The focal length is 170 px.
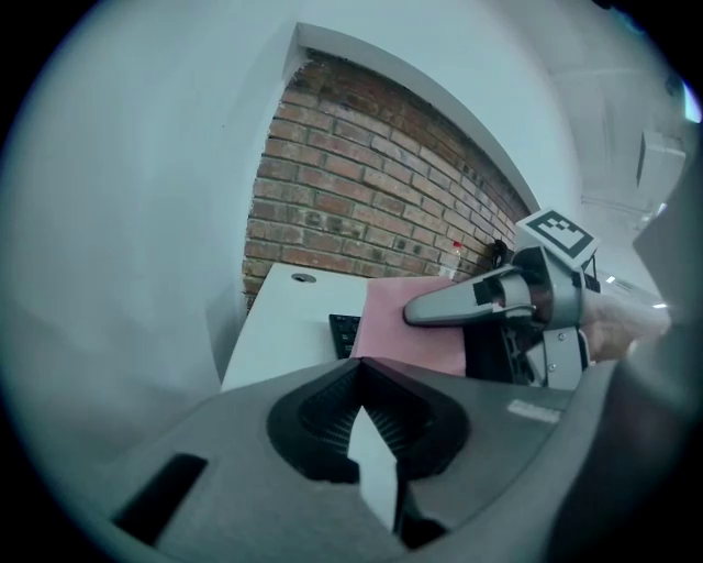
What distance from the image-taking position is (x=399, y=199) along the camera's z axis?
532 millimetres

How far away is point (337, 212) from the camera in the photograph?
1.602 feet

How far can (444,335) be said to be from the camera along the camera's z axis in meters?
0.139

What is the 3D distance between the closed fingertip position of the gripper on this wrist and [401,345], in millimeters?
46

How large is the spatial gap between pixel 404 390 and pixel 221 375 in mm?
543

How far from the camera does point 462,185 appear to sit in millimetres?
590

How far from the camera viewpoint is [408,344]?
14.2cm

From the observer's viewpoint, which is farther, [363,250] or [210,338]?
[363,250]

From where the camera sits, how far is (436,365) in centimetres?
12.8

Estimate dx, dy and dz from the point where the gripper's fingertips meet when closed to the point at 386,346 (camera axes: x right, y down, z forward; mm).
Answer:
(19, 7, 33)

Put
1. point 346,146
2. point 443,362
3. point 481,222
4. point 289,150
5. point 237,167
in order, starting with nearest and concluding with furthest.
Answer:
point 443,362
point 237,167
point 289,150
point 346,146
point 481,222

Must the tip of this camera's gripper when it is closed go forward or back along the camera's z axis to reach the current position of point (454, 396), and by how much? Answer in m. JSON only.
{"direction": "back", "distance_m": 0.054}

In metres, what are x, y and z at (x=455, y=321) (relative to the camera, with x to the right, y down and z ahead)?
(0.081, 0.035, 0.123)

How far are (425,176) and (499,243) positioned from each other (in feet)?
1.842

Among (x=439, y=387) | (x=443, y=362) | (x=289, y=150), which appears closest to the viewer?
(x=439, y=387)

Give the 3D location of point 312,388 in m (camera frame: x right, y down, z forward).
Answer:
(-0.021, 0.051, 0.068)

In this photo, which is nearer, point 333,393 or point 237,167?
point 333,393

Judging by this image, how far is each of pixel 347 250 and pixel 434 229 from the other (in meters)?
0.367

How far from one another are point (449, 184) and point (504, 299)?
2.208 feet

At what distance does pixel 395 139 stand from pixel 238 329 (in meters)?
0.838

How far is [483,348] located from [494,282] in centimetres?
6.9

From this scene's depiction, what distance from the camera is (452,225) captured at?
0.643 meters

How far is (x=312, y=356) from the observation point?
20.0 centimetres

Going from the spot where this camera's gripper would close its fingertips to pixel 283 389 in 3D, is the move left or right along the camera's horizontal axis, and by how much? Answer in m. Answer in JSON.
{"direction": "left", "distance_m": 0.042}

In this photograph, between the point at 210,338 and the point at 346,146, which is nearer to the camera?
the point at 210,338

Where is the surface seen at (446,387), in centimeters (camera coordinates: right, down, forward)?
(4.2, 5.0, 6.4)

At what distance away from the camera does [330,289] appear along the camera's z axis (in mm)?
413
